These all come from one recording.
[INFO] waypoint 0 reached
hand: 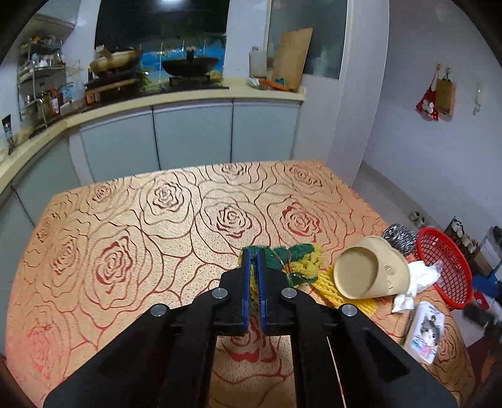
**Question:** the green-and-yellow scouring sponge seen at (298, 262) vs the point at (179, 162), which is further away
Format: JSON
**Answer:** {"estimate": "point at (179, 162)"}

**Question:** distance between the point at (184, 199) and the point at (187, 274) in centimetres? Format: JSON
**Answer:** {"estimate_cm": 13.6}

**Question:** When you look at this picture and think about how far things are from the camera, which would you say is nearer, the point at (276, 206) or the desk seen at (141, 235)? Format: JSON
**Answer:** {"estimate": "desk seen at (141, 235)"}

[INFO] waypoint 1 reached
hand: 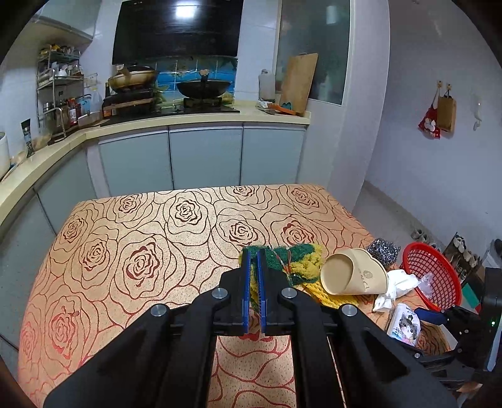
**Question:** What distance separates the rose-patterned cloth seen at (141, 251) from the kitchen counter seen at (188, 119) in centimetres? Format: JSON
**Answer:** {"estimate_cm": 71.6}

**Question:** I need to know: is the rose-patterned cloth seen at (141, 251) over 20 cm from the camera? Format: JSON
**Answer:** {"estimate": true}

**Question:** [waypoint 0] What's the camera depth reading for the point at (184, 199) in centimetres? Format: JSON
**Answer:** {"estimate_cm": 29.1}

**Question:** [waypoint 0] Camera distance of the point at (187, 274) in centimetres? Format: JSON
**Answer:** {"estimate_cm": 19.3}

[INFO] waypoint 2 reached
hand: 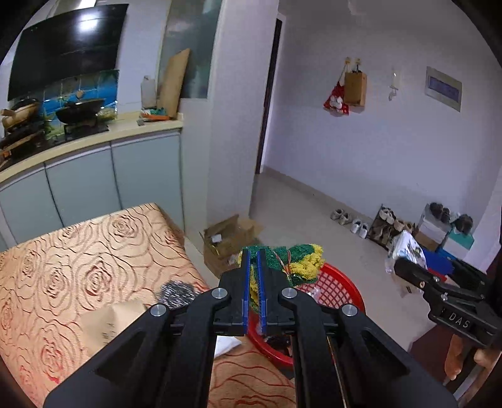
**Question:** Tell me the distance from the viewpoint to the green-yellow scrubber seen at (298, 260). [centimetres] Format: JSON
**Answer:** {"estimate_cm": 12.6}

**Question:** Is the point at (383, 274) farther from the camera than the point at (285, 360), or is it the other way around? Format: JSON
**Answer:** {"estimate": "point at (383, 274)"}

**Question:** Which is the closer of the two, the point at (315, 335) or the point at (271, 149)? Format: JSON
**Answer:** {"estimate": "point at (315, 335)"}

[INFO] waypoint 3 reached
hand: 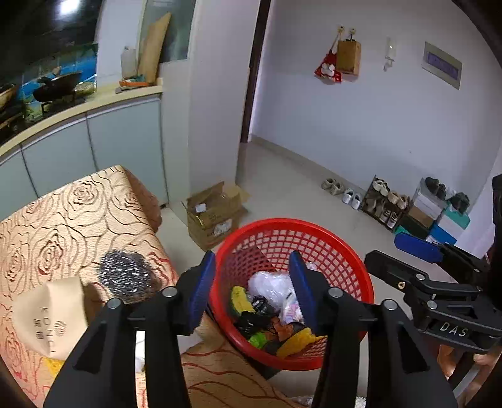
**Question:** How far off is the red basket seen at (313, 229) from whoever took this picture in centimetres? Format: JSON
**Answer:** {"estimate_cm": 27.8}

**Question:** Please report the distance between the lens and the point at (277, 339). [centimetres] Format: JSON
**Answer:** {"estimate_cm": 26.0}

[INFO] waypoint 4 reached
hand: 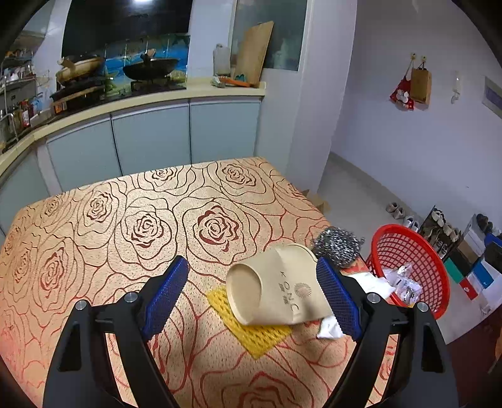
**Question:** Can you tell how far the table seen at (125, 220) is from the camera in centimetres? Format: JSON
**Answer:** {"estimate_cm": 24.1}

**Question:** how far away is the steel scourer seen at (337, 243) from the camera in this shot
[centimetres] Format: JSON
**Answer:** {"estimate_cm": 19.9}

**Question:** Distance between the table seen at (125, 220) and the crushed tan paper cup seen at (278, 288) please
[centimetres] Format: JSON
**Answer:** {"estimate_cm": 23.5}

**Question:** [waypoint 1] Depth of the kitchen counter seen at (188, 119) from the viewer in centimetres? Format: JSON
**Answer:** {"estimate_cm": 78.9}

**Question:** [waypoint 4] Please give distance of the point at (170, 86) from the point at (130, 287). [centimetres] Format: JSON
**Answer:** {"estimate_cm": 100.4}

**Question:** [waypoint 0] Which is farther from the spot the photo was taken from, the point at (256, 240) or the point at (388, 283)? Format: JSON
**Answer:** {"estimate": "point at (256, 240)"}

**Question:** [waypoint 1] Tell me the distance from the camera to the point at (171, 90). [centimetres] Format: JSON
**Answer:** {"estimate_cm": 109.2}

